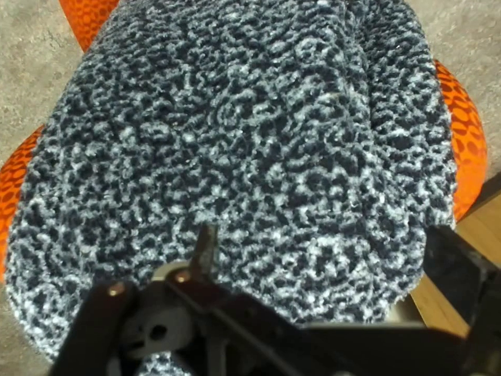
depth order the surface at (x=160, y=42) vs the surface at (x=220, y=200) - farther ... surface at (x=160, y=42)
camera range to the surface at (x=321, y=32) (m) ... 0.254
range the surface at (x=220, y=200) to the fleece at pixel (x=249, y=130) (m) ... 0.048
